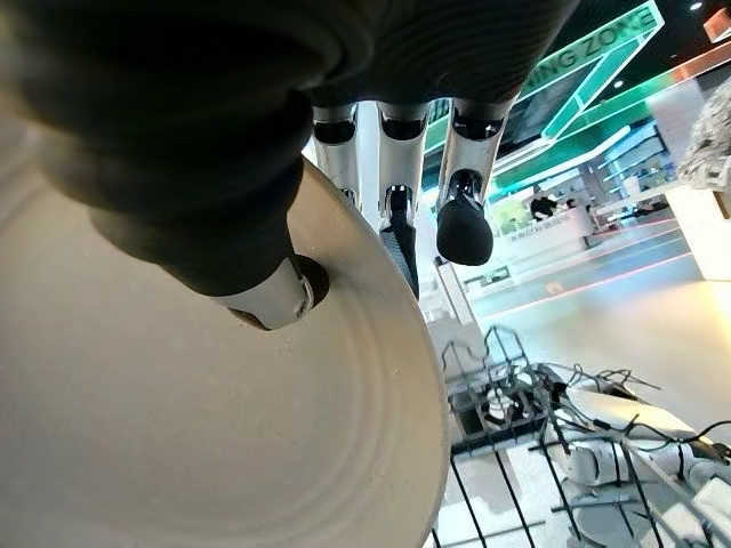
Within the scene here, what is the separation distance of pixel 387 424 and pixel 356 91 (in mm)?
106

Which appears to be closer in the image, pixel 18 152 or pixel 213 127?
pixel 213 127

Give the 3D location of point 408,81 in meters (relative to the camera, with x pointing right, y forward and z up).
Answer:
(0.014, 0.082, 0.047)

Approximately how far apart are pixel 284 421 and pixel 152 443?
55mm

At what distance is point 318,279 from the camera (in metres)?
0.113

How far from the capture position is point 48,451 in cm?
14.2

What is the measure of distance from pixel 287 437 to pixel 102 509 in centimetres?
7.9

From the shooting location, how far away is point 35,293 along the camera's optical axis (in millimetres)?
135

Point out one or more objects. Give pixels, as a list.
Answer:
- green band sign (593, 51)
- dishwasher rack (498, 456)

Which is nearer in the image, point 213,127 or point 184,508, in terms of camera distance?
point 213,127

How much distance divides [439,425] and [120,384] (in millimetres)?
122

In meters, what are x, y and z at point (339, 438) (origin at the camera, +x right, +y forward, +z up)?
(-0.003, 0.138, -0.056)

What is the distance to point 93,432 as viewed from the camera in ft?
0.473

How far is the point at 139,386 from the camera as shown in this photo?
143 millimetres

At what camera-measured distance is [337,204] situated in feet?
0.323

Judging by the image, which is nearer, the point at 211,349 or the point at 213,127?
the point at 213,127

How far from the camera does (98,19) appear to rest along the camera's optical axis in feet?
0.131

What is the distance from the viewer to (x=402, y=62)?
75 mm
